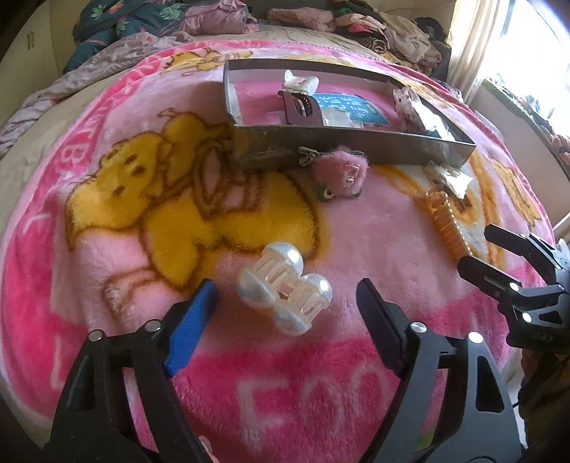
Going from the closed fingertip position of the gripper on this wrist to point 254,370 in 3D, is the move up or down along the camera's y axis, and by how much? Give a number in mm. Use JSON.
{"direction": "down", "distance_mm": 40}

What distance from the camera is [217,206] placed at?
0.468 feet

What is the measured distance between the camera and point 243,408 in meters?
0.083

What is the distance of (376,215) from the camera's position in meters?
0.158

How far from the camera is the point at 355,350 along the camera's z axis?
0.357 feet

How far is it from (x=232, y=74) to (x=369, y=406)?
401 mm

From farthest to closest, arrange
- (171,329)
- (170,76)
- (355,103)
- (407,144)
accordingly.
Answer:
(170,76)
(355,103)
(407,144)
(171,329)

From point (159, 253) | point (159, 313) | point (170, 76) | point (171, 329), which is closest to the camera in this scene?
point (171, 329)

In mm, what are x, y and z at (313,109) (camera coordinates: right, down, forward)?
(24, -101, 168)

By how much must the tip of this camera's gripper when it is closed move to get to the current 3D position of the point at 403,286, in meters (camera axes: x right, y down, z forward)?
(0.082, 0.006, 0.001)

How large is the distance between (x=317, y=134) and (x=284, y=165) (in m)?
0.037

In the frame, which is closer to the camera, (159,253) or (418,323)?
(418,323)

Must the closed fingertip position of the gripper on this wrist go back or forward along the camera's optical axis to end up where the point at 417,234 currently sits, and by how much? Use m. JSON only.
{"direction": "forward", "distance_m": 0.023}

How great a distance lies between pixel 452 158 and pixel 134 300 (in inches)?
13.07

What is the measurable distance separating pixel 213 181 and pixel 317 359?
13.6 centimetres

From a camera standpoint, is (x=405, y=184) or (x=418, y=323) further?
(x=405, y=184)

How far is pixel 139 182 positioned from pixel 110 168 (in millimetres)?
57

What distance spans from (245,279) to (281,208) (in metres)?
0.065

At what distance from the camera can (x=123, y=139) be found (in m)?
0.180

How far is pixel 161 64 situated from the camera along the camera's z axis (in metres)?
0.336

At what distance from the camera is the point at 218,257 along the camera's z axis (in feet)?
0.413

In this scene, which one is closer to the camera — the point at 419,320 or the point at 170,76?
the point at 419,320

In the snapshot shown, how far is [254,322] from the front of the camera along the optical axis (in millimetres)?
111

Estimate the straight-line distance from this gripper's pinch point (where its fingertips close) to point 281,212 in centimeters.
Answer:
4.8

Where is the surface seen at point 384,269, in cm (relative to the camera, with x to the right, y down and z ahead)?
(6.8, 2.9, 13.6)

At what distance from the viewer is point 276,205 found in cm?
15.0

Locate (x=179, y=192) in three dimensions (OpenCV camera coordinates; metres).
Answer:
(-0.075, -0.025, 0.143)
